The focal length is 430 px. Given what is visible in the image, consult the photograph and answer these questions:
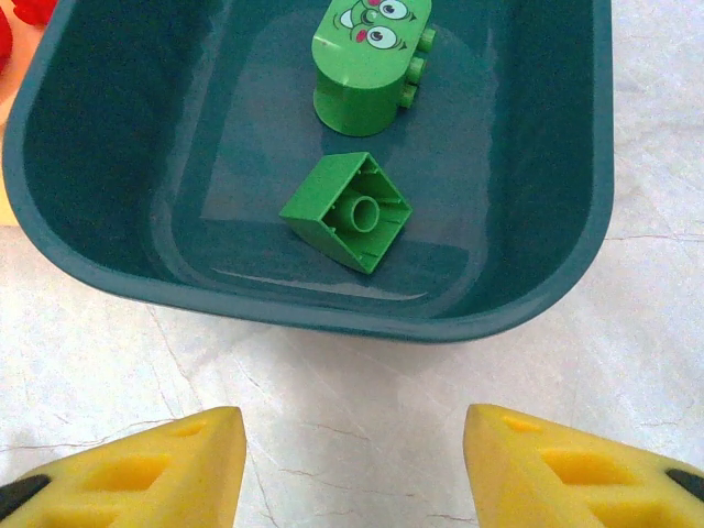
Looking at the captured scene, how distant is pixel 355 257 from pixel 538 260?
0.059 m

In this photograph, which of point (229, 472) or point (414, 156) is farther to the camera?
point (414, 156)

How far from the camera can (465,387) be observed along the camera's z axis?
0.521 ft

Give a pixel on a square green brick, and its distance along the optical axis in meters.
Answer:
(347,209), 0.152 meters

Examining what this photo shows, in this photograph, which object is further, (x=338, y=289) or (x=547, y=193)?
(x=338, y=289)

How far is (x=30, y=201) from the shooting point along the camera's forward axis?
0.109m

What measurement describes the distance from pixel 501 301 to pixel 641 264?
0.326ft

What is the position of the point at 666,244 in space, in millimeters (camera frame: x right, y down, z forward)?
(130, -8, 174)

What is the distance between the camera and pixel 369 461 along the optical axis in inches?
5.99

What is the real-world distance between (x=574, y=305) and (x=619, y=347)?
0.022 metres

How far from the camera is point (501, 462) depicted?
7.3 centimetres

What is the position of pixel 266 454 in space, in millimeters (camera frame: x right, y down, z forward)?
(-29, 68, 154)

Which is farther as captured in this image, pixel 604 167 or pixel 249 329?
pixel 249 329

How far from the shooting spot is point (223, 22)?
20.6 centimetres

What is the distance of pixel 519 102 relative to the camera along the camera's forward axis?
175 mm

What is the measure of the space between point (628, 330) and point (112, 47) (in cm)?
21.3

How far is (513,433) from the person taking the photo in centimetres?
7.5

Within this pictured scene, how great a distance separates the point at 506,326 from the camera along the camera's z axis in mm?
100
